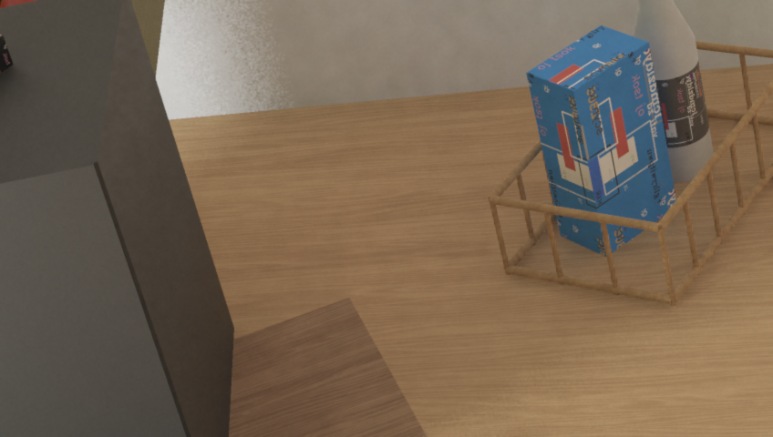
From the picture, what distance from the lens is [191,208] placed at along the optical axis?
2.002 meters

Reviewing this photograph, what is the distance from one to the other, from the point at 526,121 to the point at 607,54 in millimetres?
295

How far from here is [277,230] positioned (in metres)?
2.223

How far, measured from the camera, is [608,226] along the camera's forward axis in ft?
6.737

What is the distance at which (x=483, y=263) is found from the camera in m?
2.100

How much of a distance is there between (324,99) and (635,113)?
47.7 centimetres

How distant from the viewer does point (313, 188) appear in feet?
7.459

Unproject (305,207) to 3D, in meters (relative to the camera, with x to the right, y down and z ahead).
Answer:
(-0.081, -0.011, 2.248)

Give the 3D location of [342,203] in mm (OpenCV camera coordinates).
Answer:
(-44, -15, 2239)

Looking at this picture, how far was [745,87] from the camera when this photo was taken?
217.6cm

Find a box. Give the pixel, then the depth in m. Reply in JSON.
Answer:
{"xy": [602, 135], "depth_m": 2.010}

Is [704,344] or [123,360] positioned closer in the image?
[123,360]

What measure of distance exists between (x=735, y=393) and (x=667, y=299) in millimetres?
143

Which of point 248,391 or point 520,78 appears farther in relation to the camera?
point 520,78

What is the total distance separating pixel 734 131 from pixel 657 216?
0.378 ft

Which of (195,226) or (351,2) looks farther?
(351,2)

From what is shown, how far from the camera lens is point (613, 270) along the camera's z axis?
1.999m

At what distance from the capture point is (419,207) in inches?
86.74
